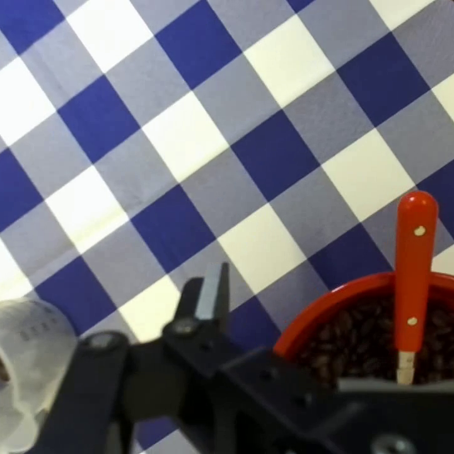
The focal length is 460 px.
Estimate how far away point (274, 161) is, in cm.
29.5
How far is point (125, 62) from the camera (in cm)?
30.2
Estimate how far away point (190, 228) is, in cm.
30.1
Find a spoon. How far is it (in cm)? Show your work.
Position in the image: (415, 271)
Endpoints: (395, 286), (428, 288)
Size in pixels = √((428 − 395)² + (288 − 286)²) = 33 px
True size ≈ 1.5 cm
Distance = focal length × true size ÷ size in pixels = 460 × 1.5 ÷ 33 = 20.9 cm
